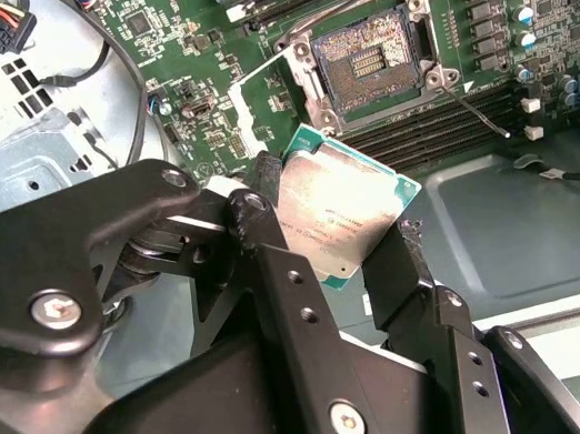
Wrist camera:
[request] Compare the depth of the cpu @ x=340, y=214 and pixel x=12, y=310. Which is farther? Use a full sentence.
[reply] Between the cpu @ x=340, y=214 and pixel x=12, y=310, the greater distance from the camera belongs to the cpu @ x=340, y=214.
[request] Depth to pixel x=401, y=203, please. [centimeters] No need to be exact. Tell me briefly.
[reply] The range from the camera to pixel x=401, y=203 is 14 centimeters.
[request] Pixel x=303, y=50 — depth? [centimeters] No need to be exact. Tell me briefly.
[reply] Pixel x=303, y=50 sits 27 centimeters from the camera.
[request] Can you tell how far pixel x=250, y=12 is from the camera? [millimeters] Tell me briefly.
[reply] Measured from the camera, pixel x=250, y=12 is 252 millimeters away.
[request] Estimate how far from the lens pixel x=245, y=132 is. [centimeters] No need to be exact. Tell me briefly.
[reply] Pixel x=245, y=132 lies at roughly 31 centimeters from the camera.
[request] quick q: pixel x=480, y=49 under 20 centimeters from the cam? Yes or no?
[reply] no
